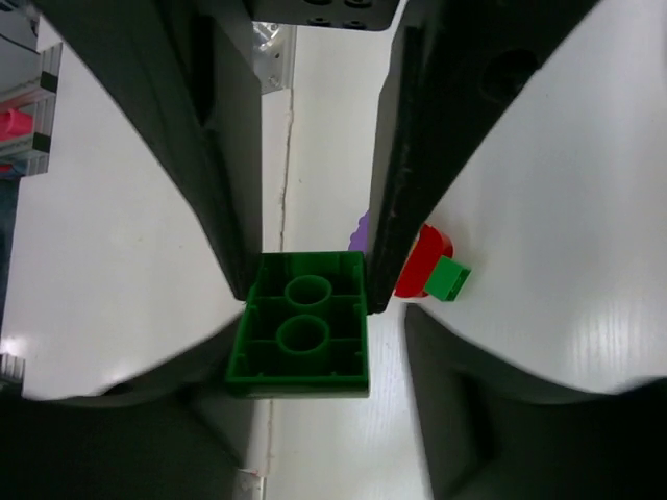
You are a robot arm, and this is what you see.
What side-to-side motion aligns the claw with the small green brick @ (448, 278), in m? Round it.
For the small green brick @ (448, 278): 0.09 metres to the right.
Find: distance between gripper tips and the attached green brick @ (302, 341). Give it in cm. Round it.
Close to 4 centimetres.
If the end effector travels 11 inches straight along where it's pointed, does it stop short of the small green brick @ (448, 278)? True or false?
False.
